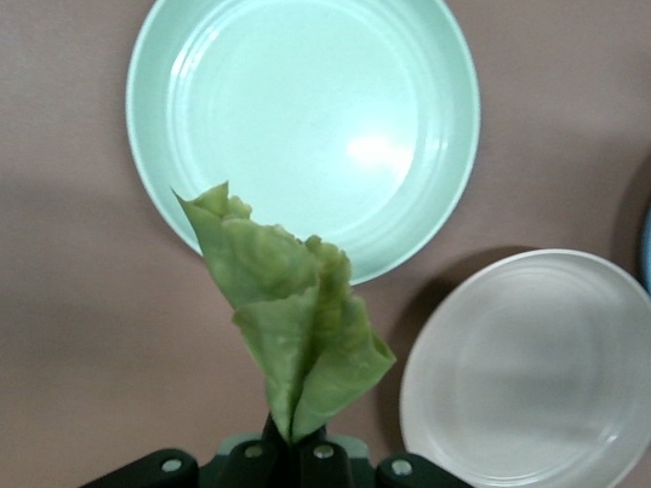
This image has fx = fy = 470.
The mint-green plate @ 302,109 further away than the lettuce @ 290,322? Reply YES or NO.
YES

